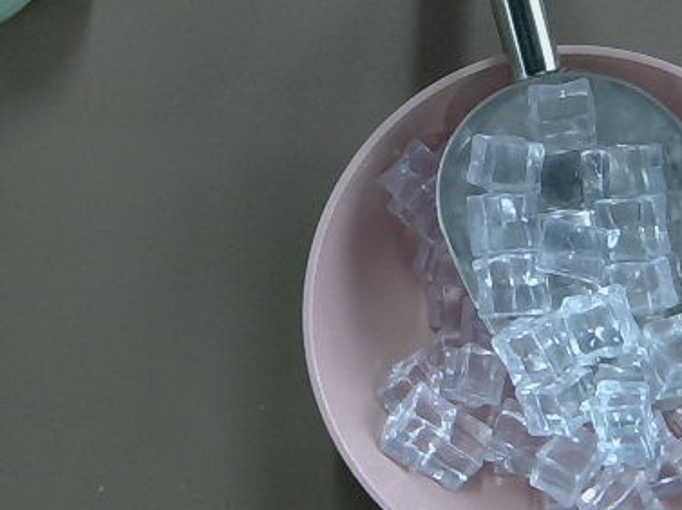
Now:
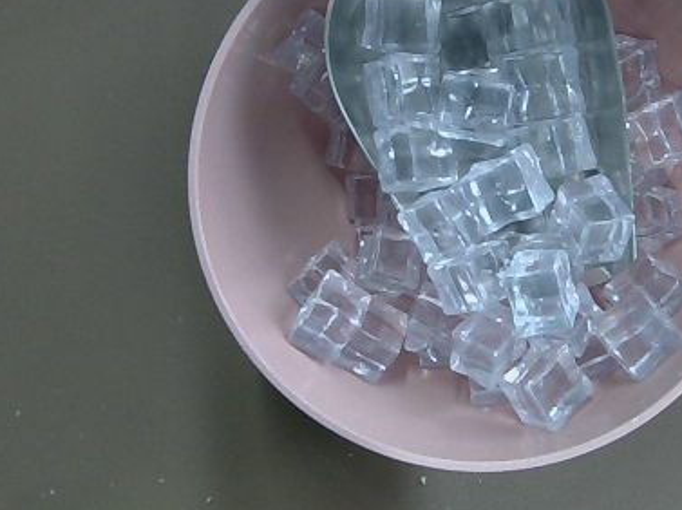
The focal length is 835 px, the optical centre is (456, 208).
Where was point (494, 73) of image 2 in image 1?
[588, 215]
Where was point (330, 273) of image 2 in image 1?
[421, 386]
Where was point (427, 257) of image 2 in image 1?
[516, 379]
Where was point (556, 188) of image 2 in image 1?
[642, 326]
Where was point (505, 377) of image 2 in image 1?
[582, 496]
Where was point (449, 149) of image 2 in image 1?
[542, 279]
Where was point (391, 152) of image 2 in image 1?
[488, 280]
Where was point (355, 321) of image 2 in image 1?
[441, 432]
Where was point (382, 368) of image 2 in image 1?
[463, 477]
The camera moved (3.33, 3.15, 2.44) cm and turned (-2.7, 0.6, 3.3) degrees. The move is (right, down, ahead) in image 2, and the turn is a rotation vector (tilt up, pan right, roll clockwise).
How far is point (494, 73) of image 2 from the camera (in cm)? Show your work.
Same point in image 1: (588, 215)
Lens distortion: small
Corrected for the turn = (588, 215) rotated by (2.7, -0.6, -3.3) degrees = (578, 168)
Shift in y = 168 - 73 = 95 px
Pixels from centre = 168 - 208 = -40 px
Depth = (focal length * move down - pixels from centre * move ahead) / shift = (835 * 3.15 - (-40) * 2.44) / 95 = (2630.25 - (-97.6)) / 95 = 2727.85 / 95 = 28.7 cm
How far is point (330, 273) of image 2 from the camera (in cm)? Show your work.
Same point in image 1: (421, 386)
Lens distortion: small
Corrected for the turn = (421, 386) rotated by (2.7, -0.6, -3.3) degrees = (422, 347)
Shift in x = 422 - 330 = 92 px
Pixels from centre = 422 - 456 = -34 px
Depth = (focal length * move right - pixels from centre * move ahead) / shift = (835 * 3.33 - (-34) * 2.44) / 92 = (2780.55 - (-82.96)) / 92 = 2863.51 / 92 = 31.1 cm
